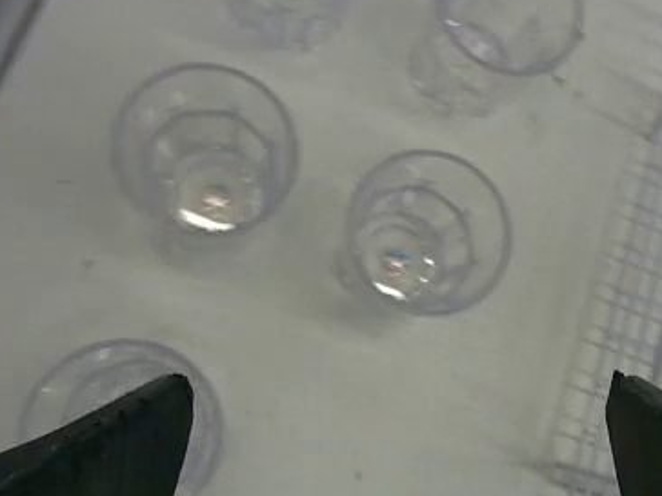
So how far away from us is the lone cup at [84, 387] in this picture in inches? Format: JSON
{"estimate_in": 15.7}
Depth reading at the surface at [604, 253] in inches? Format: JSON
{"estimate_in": 17.5}
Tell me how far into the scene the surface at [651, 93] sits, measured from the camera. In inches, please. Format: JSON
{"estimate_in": 18.5}
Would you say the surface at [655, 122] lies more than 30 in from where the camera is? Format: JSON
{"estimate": false}
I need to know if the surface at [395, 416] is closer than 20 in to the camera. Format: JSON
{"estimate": true}
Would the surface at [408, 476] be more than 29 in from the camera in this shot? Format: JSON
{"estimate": false}
